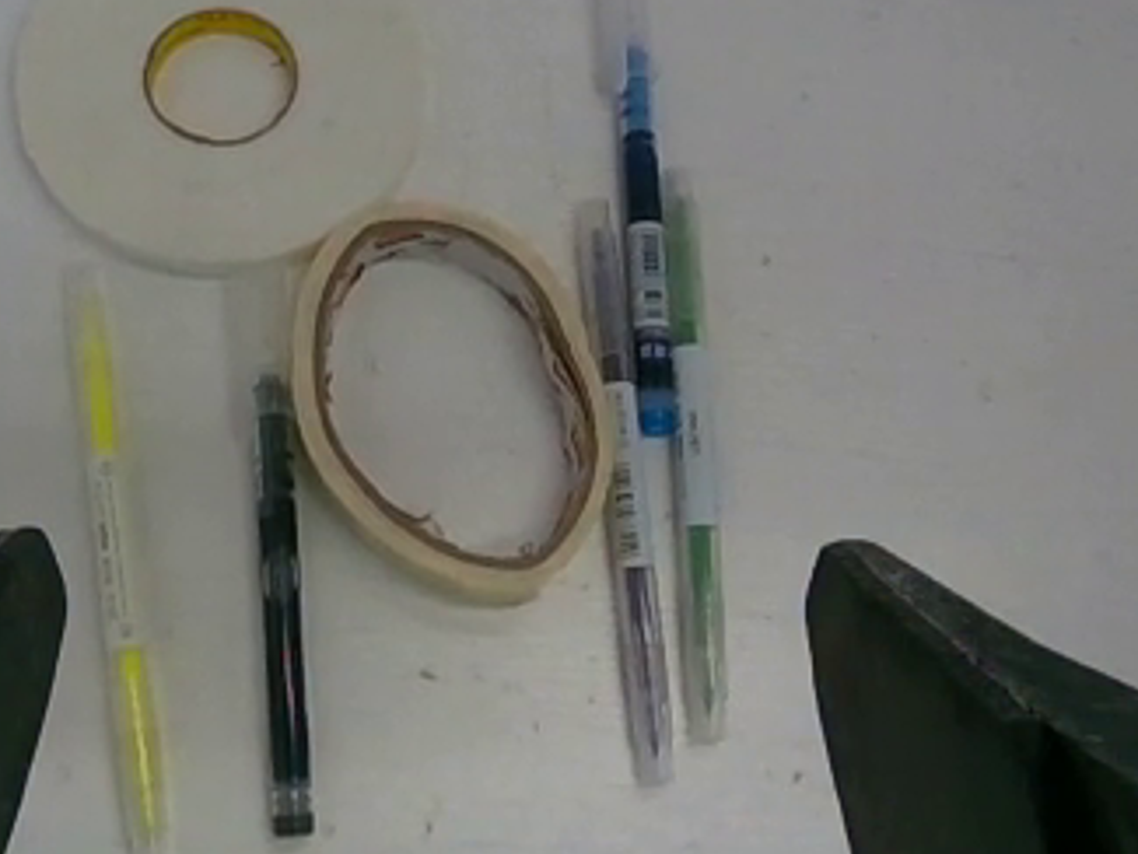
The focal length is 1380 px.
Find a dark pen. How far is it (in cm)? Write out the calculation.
Pixel: (274, 414)
Edges: (272, 375), (293, 833)
Apparent size = √((293 - 272)² + (833 - 375)²) = 458 px
True size ≈ 11.2 cm
Distance from the camera = focal length × true size / apparent size = 1380 × 11.2 / 458 = 33.7 cm
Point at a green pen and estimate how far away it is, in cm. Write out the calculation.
Pixel: (681, 208)
Edges: (684, 176), (707, 739)
Apparent size = √((707 - 684)² + (739 - 176)²) = 563 px
True size ≈ 15.3 cm
Distance from the camera = focal length × true size / apparent size = 1380 × 15.3 / 563 = 37.5 cm
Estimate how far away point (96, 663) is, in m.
0.329
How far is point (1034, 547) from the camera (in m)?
0.362
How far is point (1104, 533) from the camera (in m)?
0.365
